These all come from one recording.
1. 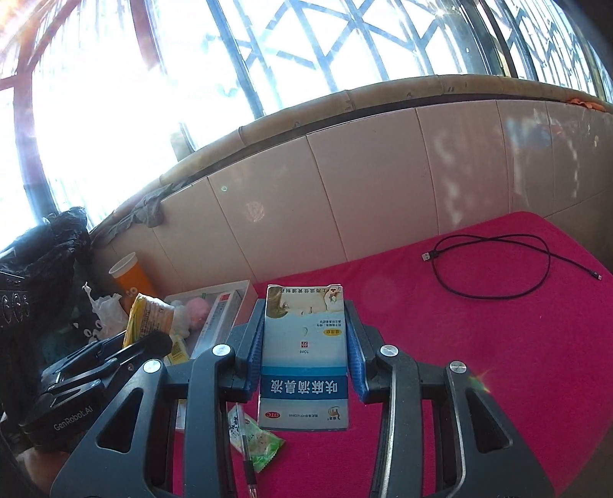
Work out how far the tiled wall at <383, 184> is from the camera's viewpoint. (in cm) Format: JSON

{"value_cm": 38.7}

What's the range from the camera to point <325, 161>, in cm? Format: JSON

{"value_cm": 37.9}

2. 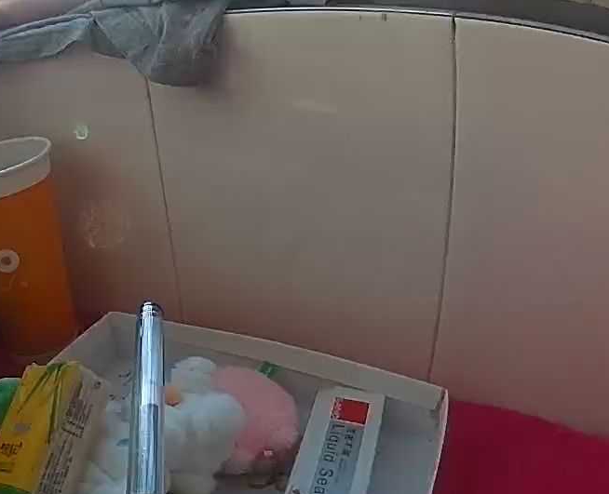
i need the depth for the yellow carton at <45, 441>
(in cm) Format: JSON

{"value_cm": 22.1}

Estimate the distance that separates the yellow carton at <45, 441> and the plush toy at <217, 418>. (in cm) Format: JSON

{"value_cm": 8.3}

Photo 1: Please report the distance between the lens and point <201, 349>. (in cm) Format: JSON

{"value_cm": 32.6}

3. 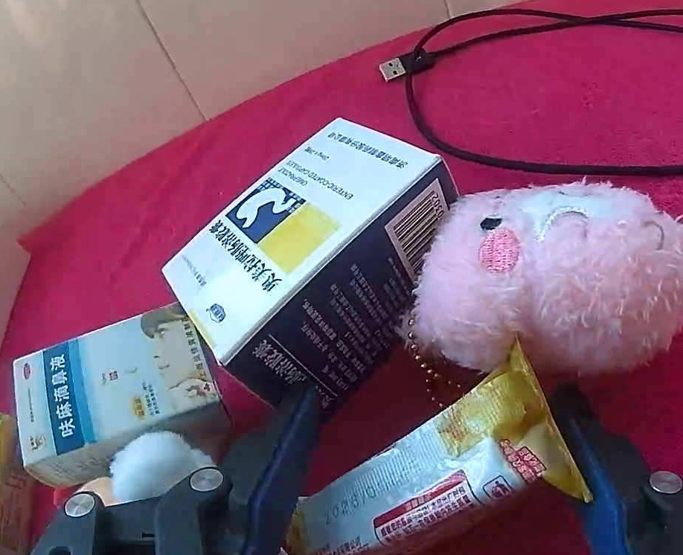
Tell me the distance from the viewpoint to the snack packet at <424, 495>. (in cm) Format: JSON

{"value_cm": 8.9}

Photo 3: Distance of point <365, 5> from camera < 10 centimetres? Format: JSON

{"value": false}

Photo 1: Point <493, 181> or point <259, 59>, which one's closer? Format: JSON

{"value": "point <493, 181>"}

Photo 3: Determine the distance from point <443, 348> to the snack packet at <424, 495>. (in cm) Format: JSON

{"value_cm": 3.6}

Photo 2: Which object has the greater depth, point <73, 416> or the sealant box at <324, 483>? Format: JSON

{"value": "sealant box at <324, 483>"}

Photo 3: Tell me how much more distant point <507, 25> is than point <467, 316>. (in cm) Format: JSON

{"value_cm": 15.2}

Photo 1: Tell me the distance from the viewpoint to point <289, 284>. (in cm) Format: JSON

{"value_cm": 46.5}

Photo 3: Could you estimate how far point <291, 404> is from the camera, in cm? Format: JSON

{"value_cm": 10.9}

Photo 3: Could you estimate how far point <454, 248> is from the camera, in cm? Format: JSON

{"value_cm": 10.9}

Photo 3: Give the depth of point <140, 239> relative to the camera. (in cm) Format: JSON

{"value_cm": 25.9}

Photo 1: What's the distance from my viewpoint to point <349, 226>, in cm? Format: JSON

{"value_cm": 43.0}

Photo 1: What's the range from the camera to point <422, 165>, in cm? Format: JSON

{"value_cm": 36.2}

